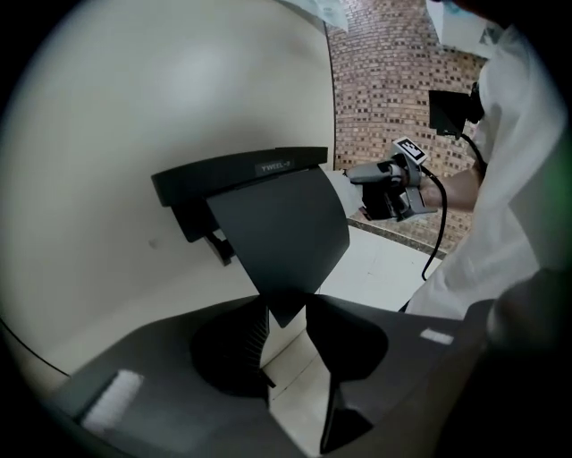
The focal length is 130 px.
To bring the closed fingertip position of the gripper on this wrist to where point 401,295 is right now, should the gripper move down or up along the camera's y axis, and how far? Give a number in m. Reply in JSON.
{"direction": "down", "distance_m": 0.784}

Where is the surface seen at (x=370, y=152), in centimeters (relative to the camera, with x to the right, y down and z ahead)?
(103.9, -92.7, 137.1)

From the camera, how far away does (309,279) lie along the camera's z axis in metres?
0.111

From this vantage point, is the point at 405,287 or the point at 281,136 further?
the point at 405,287

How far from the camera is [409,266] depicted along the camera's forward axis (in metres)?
1.569

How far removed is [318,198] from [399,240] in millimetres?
2660

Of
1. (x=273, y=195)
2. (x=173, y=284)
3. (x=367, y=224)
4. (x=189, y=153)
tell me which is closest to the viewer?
(x=273, y=195)

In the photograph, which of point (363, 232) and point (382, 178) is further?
point (363, 232)

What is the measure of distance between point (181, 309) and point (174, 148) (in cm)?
24.8

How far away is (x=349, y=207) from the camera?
0.195 m

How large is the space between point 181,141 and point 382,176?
0.960 feet

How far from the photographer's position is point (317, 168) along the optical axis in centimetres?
14.6

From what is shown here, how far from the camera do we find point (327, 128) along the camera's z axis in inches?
11.67

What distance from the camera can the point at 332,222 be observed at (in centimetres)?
13.3

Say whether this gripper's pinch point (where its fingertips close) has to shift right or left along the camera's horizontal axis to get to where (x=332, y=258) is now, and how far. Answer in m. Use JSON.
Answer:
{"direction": "right", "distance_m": 0.038}

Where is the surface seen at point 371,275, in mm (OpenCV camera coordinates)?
(1118, 631, 1537)

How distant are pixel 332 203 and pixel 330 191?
0.014 m

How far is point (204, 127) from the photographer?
13.3 cm

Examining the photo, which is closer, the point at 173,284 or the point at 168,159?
the point at 168,159

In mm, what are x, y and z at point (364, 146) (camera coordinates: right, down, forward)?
(975, -1018, 1391)

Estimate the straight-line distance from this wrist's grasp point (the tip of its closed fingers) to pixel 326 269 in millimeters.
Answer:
35

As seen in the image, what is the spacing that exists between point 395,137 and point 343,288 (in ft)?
6.147

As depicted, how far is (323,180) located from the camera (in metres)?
0.146

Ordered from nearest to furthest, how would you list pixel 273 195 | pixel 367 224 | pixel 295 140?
pixel 273 195, pixel 295 140, pixel 367 224

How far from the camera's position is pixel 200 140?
5.41 inches

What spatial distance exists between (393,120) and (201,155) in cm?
195.3

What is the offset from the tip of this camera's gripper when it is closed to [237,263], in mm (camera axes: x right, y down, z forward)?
(-97, 12, 125)
